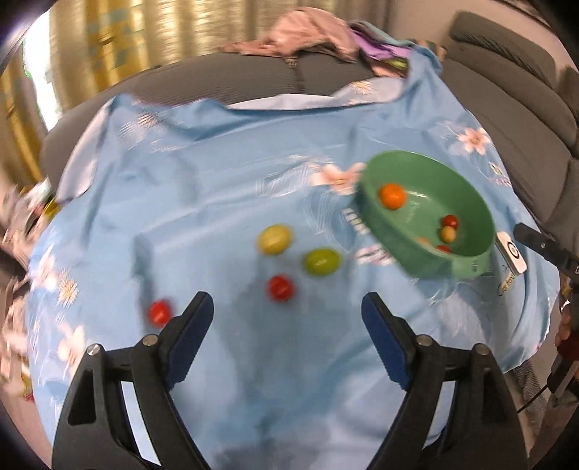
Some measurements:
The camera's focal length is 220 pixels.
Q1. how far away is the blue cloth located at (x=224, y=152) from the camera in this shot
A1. Roughly 417 millimetres.

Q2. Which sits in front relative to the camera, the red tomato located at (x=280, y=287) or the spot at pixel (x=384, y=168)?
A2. The red tomato located at (x=280, y=287) is closest.

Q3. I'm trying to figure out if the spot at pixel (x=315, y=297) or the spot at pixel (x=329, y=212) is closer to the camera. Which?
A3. The spot at pixel (x=315, y=297) is closest.

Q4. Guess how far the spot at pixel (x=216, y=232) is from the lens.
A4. I'd estimate 293 millimetres.

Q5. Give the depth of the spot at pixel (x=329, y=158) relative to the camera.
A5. The depth is 385 millimetres.

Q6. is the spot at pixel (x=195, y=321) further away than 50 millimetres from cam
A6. Yes.

